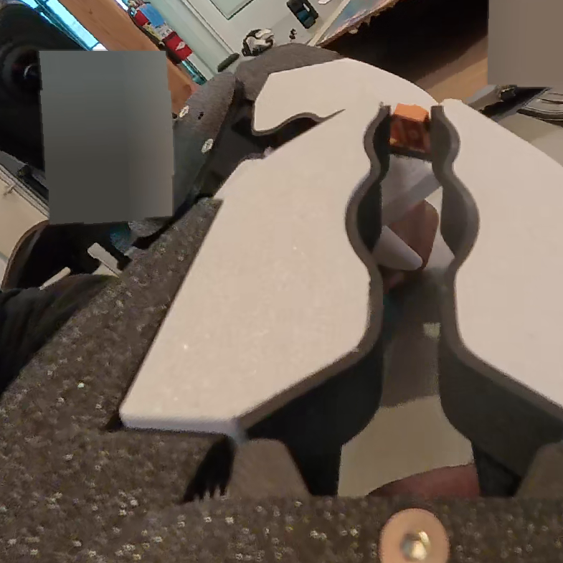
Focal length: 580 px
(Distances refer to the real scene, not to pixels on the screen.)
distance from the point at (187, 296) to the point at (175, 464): 2.3 cm.
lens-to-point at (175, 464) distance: 6.9 cm.
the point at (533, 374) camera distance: 6.8 cm.
